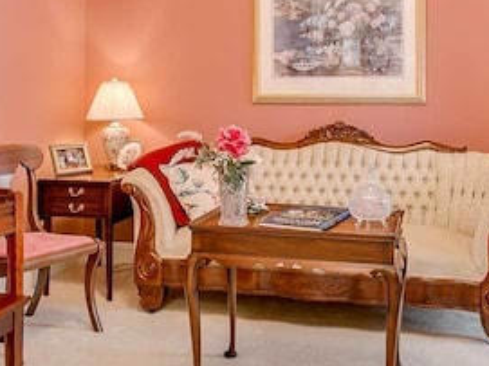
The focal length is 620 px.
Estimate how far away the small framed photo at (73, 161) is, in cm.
435.2
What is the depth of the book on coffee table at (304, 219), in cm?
267.2
